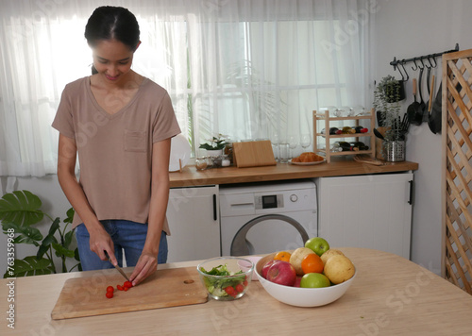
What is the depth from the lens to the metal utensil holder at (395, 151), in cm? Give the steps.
Opposite edges: (383, 151), (405, 151)
True size across the view ≈ 15.4 cm
Size in the image = 405 - 383 = 22 px
Focal length ≈ 460 px
Depth = focal length × true size / size in the image = 460 × 15.4 / 22 = 322.0 cm
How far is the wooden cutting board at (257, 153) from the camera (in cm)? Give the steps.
Opposite edges: (233, 155), (273, 152)
True size across the view ≈ 28.1 cm
Size in the image = √((273 - 233)² + (155 - 152)²) = 40 px
Depth = focal length × true size / size in the image = 460 × 28.1 / 40 = 323.1 cm
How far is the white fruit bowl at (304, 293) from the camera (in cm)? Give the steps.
Opposite edges: (254, 267), (350, 286)
True size across the view ≈ 24.5 cm
Size in the image = √((350 - 254)² + (286 - 267)²) = 98 px
Depth = focal length × true size / size in the image = 460 × 24.5 / 98 = 115.0 cm
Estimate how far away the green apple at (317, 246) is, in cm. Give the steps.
Opposite edges: (308, 239), (327, 251)
True size across the view ≈ 6.3 cm
Size in the image = √((327 - 308)² + (251 - 239)²) = 22 px
Depth = focal length × true size / size in the image = 460 × 6.3 / 22 = 131.7 cm
